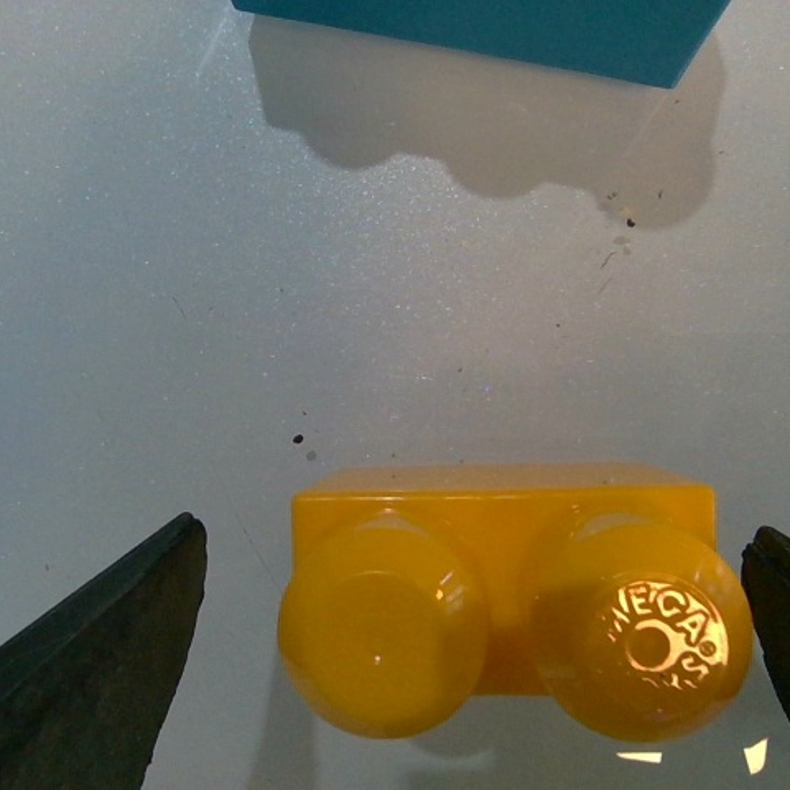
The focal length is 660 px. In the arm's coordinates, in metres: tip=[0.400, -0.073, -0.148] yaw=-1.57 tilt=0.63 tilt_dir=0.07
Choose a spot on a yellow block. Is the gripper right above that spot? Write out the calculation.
Yellow block: pixel (501, 596)
Spot straight below the gripper: (468, 541)
Offset right in the image ≈ 0.004 m
Offset up in the image ≈ -0.006 m
Image right, in the arm's axes = (cos(yaw), sin(yaw)) = (cos(-1.57), sin(-1.57)) = (0.001, -1.000)
Image up, in the arm's axes = (-sin(yaw), cos(yaw)) = (1.000, 0.001)
Move = offset right * image right + offset up * image up = 0.004 * (0.001, -1.000) + (-0.006) * (1.000, 0.001) = (-0.006, -0.004) m
Goal = tip + move = (0.400, -0.073) + (-0.006, -0.004) = (0.394, -0.077) m
Distance to move = sqrt((-0.006)^2 + (-0.004)^2) = 0.007 m
Lined up (within 0.02 m)? 0.007 < 0.02, so yes
